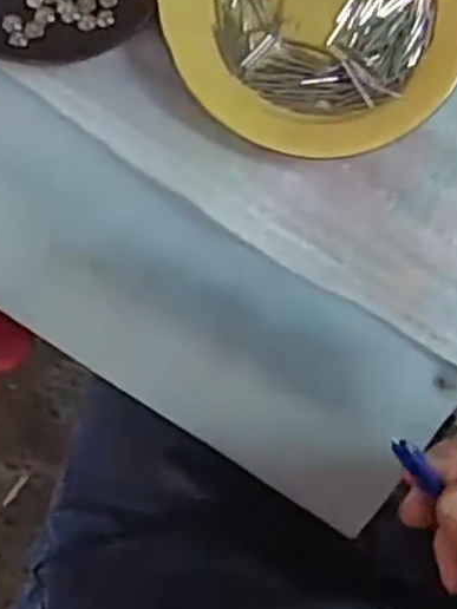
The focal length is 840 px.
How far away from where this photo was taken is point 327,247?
37.4 cm

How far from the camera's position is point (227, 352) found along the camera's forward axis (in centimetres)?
37.8

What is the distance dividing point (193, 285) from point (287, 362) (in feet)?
0.18

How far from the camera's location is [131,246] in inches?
14.84

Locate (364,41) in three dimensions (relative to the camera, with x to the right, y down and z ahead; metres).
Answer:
(0.060, -0.116, 0.374)

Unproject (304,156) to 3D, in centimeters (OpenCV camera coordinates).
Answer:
(3.3, -6.4, 36.6)

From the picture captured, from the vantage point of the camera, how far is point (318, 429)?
0.38m

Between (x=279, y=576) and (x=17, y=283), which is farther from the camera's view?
(x=279, y=576)

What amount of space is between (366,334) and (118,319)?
11.1cm

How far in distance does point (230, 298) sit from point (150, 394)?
0.187 feet

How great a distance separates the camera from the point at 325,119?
1.215ft

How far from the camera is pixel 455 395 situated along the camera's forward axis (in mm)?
374

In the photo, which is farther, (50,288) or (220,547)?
(220,547)

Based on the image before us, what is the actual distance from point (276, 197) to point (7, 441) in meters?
0.71

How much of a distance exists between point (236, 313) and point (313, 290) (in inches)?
1.40

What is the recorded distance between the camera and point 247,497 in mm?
502

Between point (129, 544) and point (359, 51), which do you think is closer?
point (359, 51)

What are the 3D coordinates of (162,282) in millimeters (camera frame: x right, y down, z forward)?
(-29, -10, 378)

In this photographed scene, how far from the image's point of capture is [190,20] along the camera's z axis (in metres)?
0.36

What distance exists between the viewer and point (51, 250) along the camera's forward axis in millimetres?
377

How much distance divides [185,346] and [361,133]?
12.1 centimetres
